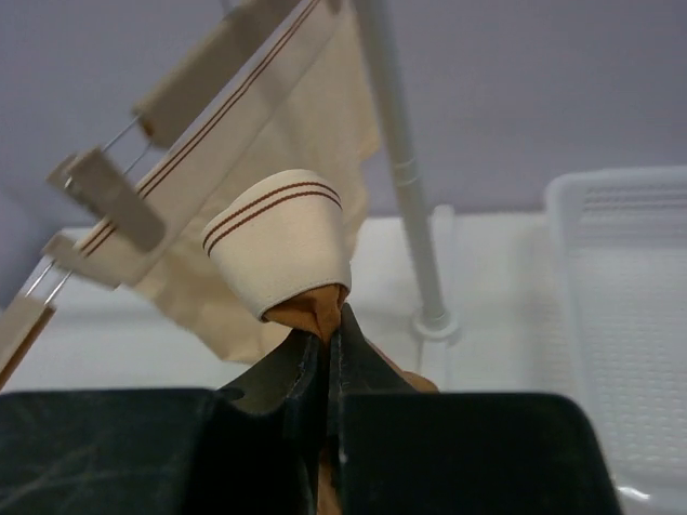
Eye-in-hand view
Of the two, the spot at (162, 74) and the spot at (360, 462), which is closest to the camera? The spot at (360, 462).
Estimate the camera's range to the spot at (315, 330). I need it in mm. Around 115 mm.
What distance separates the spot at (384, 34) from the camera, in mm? Around 249 mm.
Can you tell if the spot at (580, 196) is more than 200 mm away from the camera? Yes.
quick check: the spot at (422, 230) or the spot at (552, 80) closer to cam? The spot at (422, 230).
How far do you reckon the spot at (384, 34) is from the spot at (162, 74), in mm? Around 374 mm.
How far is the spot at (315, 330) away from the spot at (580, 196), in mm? Around 498 mm.
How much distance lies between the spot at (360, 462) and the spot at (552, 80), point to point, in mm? Around 516 mm.
